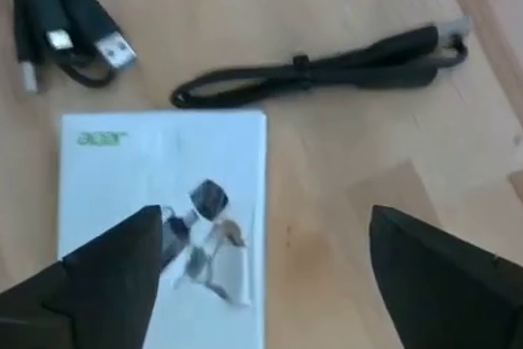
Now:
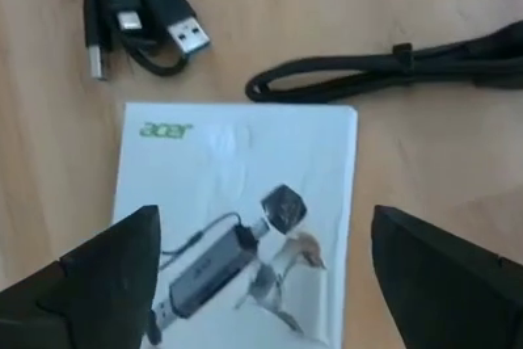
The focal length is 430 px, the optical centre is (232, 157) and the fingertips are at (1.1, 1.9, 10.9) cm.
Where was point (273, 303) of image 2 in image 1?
[205, 279]
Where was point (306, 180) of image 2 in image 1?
[226, 175]
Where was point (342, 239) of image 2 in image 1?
[259, 221]
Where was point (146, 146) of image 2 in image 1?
[85, 153]
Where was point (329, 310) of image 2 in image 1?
[251, 280]
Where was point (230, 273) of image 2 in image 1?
[168, 258]
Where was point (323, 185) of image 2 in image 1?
[240, 178]
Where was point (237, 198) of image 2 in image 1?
[170, 194]
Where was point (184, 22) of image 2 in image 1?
[111, 39]
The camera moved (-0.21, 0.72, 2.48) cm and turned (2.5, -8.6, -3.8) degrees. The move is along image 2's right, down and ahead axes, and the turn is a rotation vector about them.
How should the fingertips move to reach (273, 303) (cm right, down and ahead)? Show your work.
In image 1: (205, 279)
Lens distortion: small
Without the rotation = (205, 279) rotated by (-2.5, 8.6, 3.8) degrees = (261, 300)
Disparity in x = 261 − 273 = -12 px
Pixels from centre = 261 − 232 = 29 px
Depth = (focal length × move right − pixels from centre × move ahead) ÷ disparity = (430 × (-0.21) − 29 × 2.48) ÷ (-12) = (-90.3 − 71.92) ÷ (-12) = -162.22 ÷ (-12) = 13.5 cm
Right of the camera = (x − centre x) × depth ÷ focal length = (273 − 232) × 13.5 ÷ 430 = 1.3 cm
Down from the camera = (y − centre y) × depth ÷ focal length = (303 − 157) × 13.5 ÷ 430 = 4.6 cm
From the fingertips = (right, down, depth) − fingertips = (1.3, 4.6, 13.5) − (1.1, 1.9, 10.9) = (0.2, 2.7, 2.6) cm
Between the fingers? no
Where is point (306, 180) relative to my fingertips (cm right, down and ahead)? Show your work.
In image 1: (226, 175)
Lens distortion: small
Without the rotation = (226, 175) rotated by (-2.5, 8.6, 3.8) degrees = (289, 196)
Disparity in x = 289 − 306 = -17 px
Pixels from centre = 289 − 232 = 57 px
Depth = (focal length × move right − pixels from centre × move ahead) ÷ disparity = (430 × (-0.21) − 57 × 2.48) ÷ (-17) = (-90.3 − 141.36) ÷ (-17) = -231.66 ÷ (-17) = 13.6 cm
Right of the camera = (x − centre x) × depth ÷ focal length = (306 − 232) × 13.6 ÷ 430 = 2.3 cm
Down from the camera = (y − centre y) × depth ÷ focal length = (180 − 157) × 13.6 ÷ 430 = 0.7 cm
From the fingertips = (right, down, depth) − fingertips = (2.3, 0.7, 13.6) − (1.1, 1.9, 10.9) = (1.2, -1.2, 2.7) cm
Between the fingers? no
